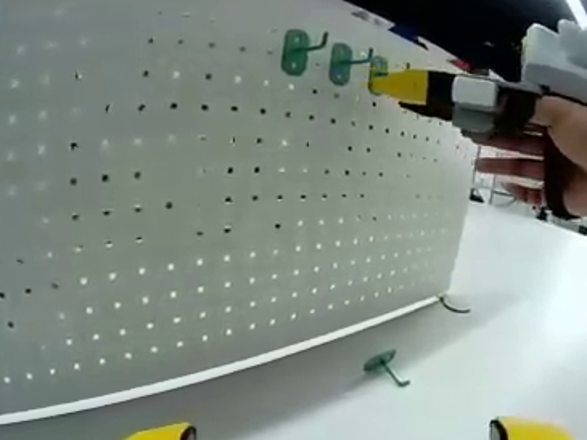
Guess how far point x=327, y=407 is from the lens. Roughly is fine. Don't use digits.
Two hundred eighty-nine millimetres.
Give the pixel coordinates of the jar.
Jar not found.
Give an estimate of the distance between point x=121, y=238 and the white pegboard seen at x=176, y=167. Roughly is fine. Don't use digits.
Seventy millimetres.
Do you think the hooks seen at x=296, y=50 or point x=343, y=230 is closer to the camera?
The hooks seen at x=296, y=50.
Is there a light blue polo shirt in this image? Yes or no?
No.
